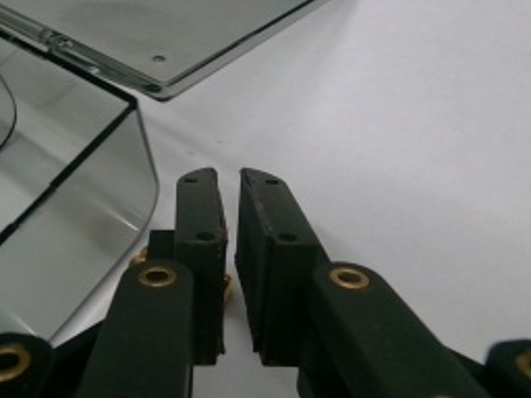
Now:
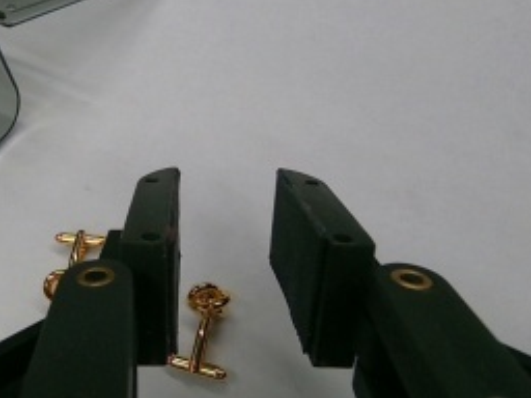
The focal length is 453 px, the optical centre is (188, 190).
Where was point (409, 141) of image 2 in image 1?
out of view
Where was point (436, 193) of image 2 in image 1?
out of view
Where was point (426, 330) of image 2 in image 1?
on the gripper
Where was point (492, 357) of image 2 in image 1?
on the gripper
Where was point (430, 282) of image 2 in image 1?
on the gripper
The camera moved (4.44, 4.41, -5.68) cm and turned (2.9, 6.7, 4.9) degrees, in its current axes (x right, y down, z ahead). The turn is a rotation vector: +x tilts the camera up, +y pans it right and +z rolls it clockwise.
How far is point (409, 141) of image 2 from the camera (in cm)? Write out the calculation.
Same point in image 1: out of view, so can't triangulate
Depth by eye: about 16.6 cm
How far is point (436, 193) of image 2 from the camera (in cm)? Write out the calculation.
Same point in image 1: out of view, so can't triangulate
Depth by eye: about 15.3 cm
